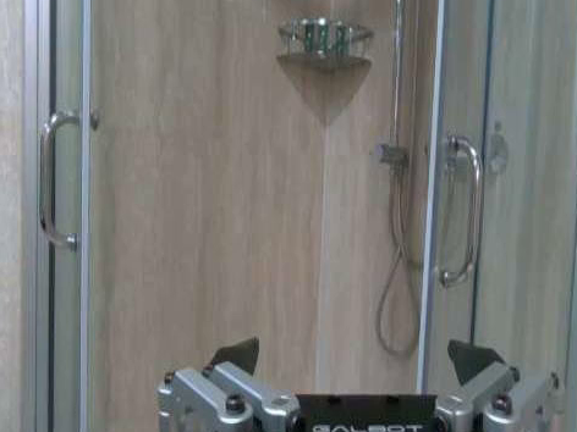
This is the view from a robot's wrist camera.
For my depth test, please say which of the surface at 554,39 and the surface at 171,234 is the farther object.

the surface at 171,234

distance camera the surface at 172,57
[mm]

1124 millimetres

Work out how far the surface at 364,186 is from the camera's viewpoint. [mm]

1215 millimetres

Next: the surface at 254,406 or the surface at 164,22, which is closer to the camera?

the surface at 254,406

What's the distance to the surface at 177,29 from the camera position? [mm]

1125 millimetres

